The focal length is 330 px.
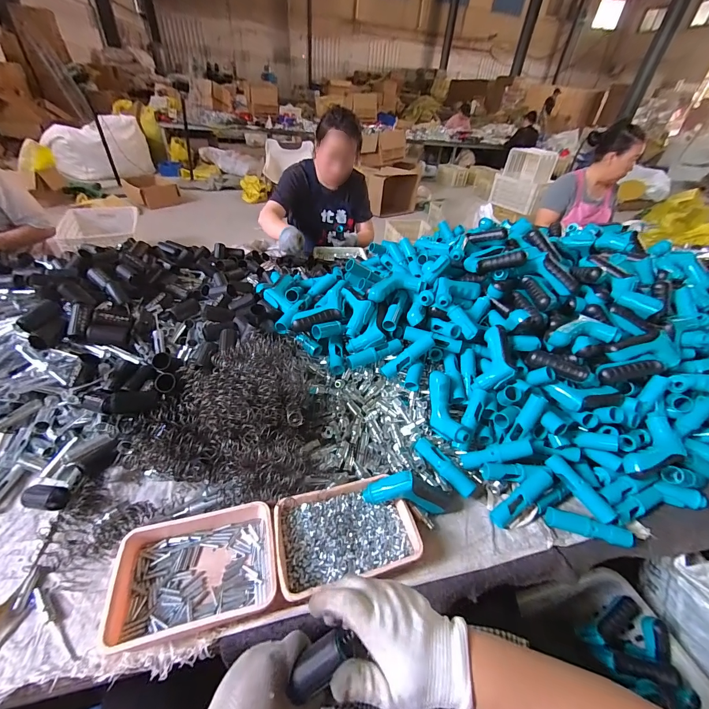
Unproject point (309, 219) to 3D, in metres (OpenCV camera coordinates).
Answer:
(-0.205, -0.617, 1.506)

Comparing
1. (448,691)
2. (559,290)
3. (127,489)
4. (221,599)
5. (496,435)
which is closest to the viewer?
(448,691)

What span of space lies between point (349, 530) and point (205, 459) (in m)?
0.257

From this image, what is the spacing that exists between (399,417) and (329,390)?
0.150 meters

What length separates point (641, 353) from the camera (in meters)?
0.654

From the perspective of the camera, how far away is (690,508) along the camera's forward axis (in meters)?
0.588

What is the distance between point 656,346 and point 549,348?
7.74 inches

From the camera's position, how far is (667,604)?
0.696m

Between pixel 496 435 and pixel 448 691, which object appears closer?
pixel 448 691

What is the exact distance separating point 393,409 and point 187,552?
1.344ft

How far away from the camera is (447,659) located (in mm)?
288

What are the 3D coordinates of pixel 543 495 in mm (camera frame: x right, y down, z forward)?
(327, 244, 570)

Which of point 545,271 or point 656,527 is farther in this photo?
point 545,271

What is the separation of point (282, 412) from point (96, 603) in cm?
33.7

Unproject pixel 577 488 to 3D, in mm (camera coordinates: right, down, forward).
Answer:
(384, 230, 566)

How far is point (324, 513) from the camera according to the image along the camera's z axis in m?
0.520

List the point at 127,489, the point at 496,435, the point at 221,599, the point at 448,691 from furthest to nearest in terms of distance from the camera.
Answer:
1. the point at 496,435
2. the point at 127,489
3. the point at 221,599
4. the point at 448,691

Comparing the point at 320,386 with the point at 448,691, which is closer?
the point at 448,691

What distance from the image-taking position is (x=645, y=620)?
2.223ft

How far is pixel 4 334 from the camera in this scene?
0.619m

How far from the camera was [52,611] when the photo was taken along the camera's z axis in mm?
418

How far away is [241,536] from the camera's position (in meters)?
0.500

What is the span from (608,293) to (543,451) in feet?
1.284
